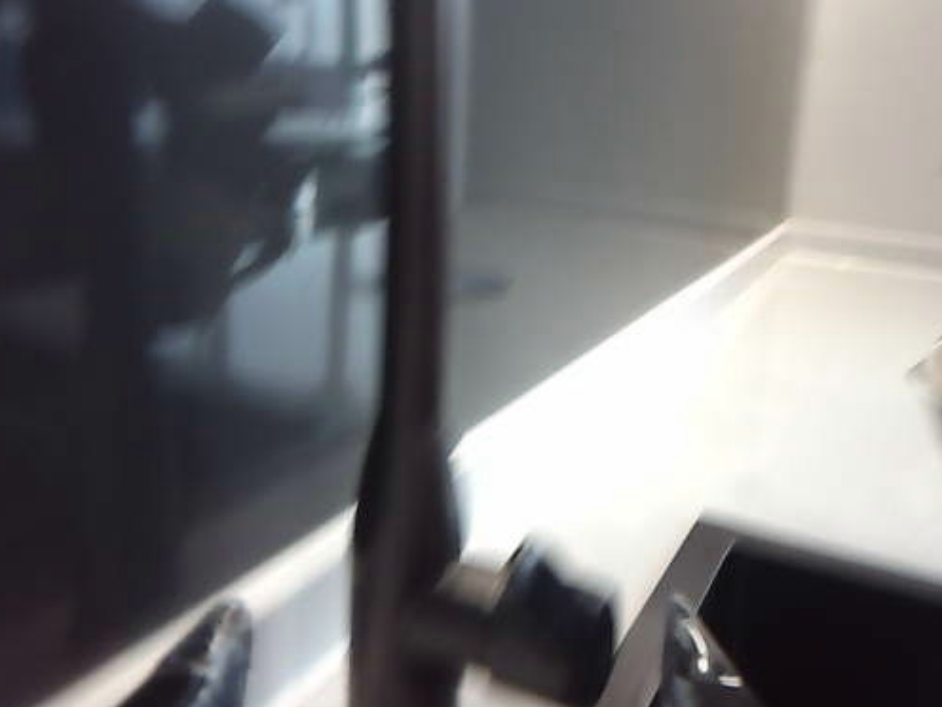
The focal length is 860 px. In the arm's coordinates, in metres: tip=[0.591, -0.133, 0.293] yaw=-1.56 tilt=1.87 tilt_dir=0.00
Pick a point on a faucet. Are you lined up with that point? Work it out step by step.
Faucet: pixel (401, 325)
Where the gripper would land if lowered straight down: below the picture
Error right in the picture: about -0.037 m
Error up in the picture: about 0.185 m
Picture right, in the arm's axes = (cos(yaw), sin(yaw)) = (cos(-1.56), sin(-1.56)) = (0.011, -1.000)
Picture up, in the arm's axes = (-sin(yaw), cos(yaw)) = (1.000, 0.011)
Move = error right * picture right + error up * picture up = -0.037 * (0.011, -1.000) + 0.185 * (1.000, 0.011) = (0.185, 0.039) m
Target = tip + move = (0.591, -0.133) + (0.185, 0.039) = (0.776, -0.094) m
Length of the move = sqrt(0.185^2 + 0.039^2) = 0.189 m
Lined up (within 0.02 m)? 0.189 >= 0.02, so no
